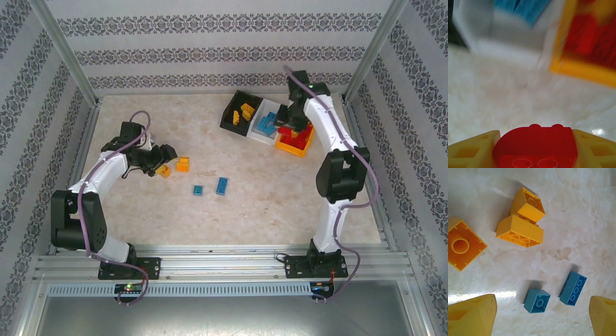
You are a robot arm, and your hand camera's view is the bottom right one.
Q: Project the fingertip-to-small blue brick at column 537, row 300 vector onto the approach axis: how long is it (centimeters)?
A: 9.6 centimeters
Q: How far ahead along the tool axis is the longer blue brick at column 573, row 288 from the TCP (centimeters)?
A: 14.3 centimeters
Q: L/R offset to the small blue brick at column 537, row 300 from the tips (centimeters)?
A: left by 0.8 centimeters
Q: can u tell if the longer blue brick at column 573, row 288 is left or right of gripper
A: right
